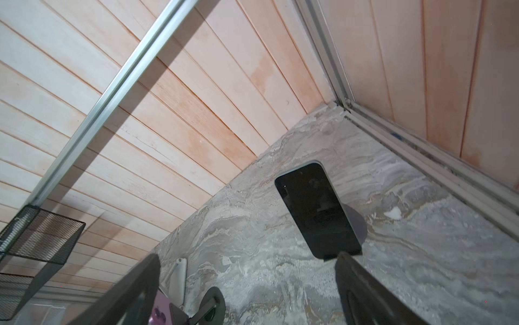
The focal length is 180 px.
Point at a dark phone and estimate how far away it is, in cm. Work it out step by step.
Pixel: (305, 188)
Edges: (297, 225), (340, 203)
Span in pixels = √((340 − 297)² + (225 − 203)²) = 48 px
Physical span ≈ 7.0 cm
Depth = focal length × physical span ÷ span in pixels = 180 × 7.0 ÷ 48 = 26.2 cm
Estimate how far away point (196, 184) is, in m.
0.582
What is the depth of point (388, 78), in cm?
32.5
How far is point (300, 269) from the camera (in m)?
0.329
